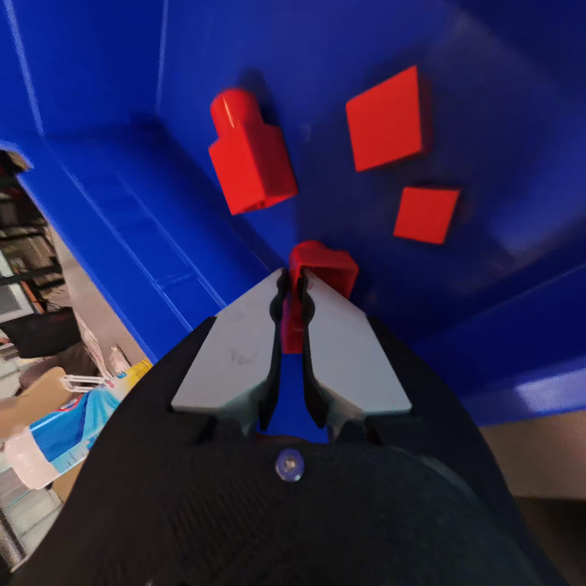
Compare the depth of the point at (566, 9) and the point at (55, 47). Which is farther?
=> point at (55, 47)
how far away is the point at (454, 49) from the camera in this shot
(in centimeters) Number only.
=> 9.2
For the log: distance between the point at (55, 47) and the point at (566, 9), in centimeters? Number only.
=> 23.6
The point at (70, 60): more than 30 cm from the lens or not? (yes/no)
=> No
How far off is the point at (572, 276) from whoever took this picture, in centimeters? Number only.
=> 9.4
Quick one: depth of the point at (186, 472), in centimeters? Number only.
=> 4.9
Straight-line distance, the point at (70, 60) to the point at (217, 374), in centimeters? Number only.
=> 21.5
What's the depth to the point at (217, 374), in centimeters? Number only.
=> 7.3
